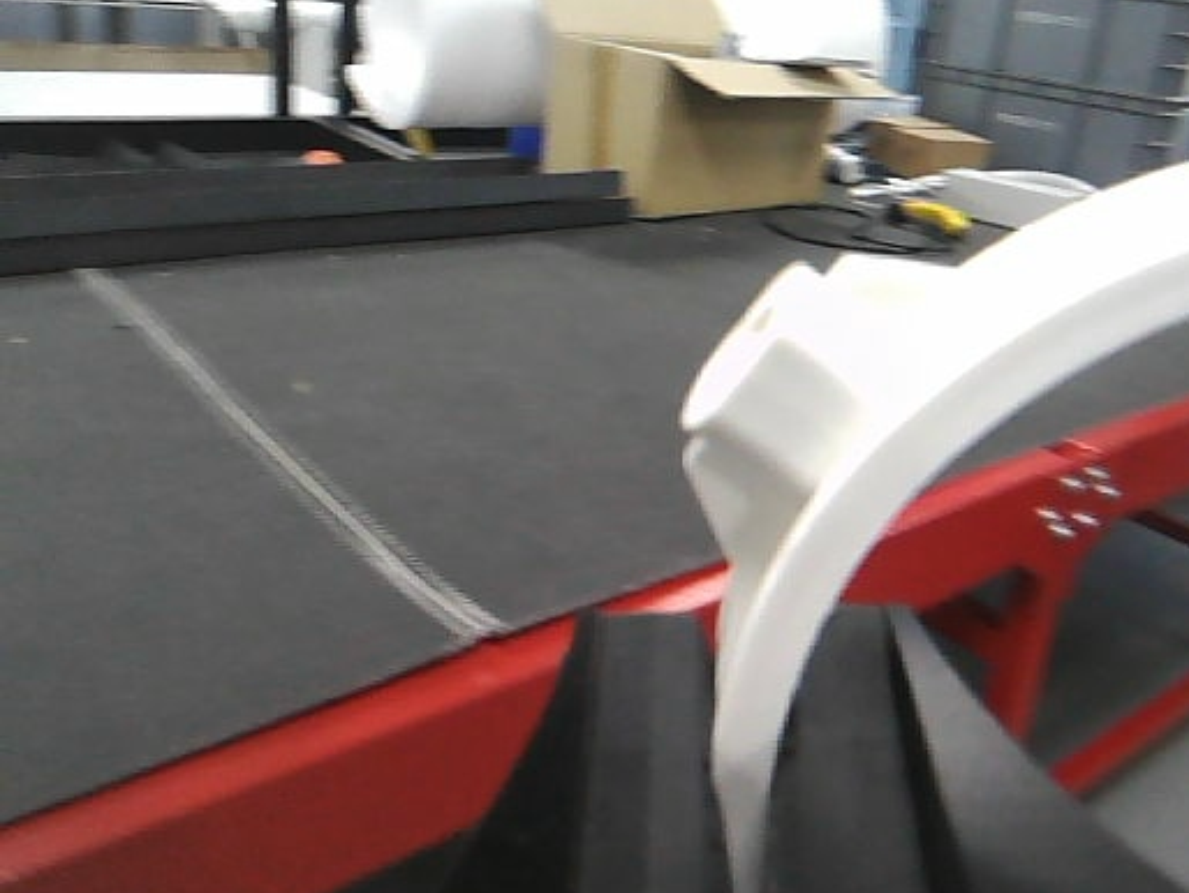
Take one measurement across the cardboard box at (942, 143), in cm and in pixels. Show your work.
Real size ≈ 22.7 cm
Opposite edges: (869, 150), (984, 140)
Size in pixels = √((984 - 869)² + (150 - 140)²) = 115 px
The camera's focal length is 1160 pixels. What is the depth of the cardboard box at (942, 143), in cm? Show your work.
Distance = focal length × real size / size in pixels = 1160 × 22.7 / 115 = 229.0 cm
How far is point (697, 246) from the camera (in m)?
1.657
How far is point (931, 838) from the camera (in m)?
0.087
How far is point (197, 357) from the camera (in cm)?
109.0
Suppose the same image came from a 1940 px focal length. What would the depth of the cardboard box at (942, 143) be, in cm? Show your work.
Distance = focal length × real size / size in pixels = 1940 × 22.7 / 115 = 382.9 cm
